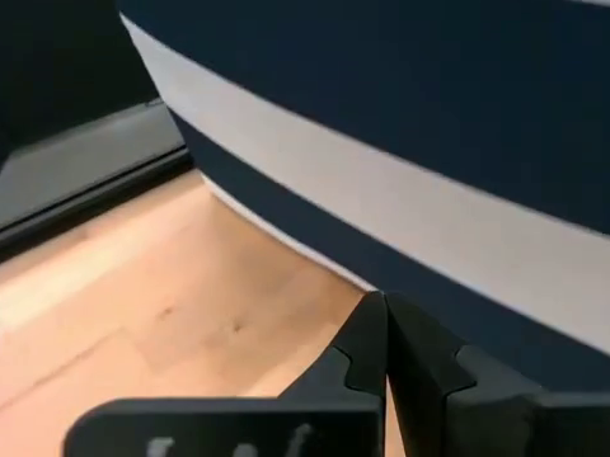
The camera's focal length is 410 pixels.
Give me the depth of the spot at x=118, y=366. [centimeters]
24.9 cm.
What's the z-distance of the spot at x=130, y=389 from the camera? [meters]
0.238 m.
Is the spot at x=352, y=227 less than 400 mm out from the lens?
Yes.
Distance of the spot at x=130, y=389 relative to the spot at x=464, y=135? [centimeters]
22.2 cm.
